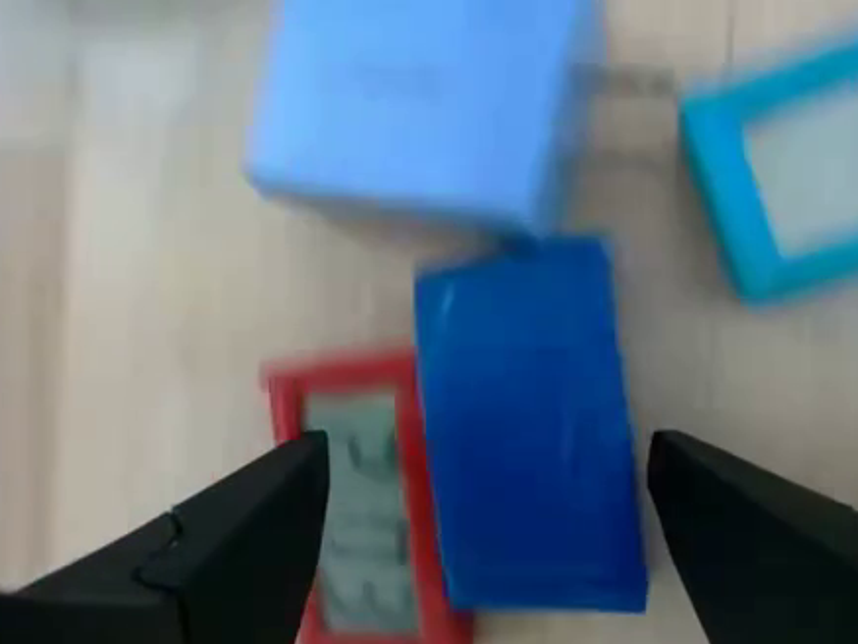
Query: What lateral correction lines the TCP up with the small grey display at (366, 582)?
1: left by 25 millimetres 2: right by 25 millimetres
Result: 1
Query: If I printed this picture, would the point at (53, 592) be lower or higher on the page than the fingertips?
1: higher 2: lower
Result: 2
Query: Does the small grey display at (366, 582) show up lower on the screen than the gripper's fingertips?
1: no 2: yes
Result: 2
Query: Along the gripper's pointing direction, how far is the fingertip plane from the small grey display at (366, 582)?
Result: 7 millimetres
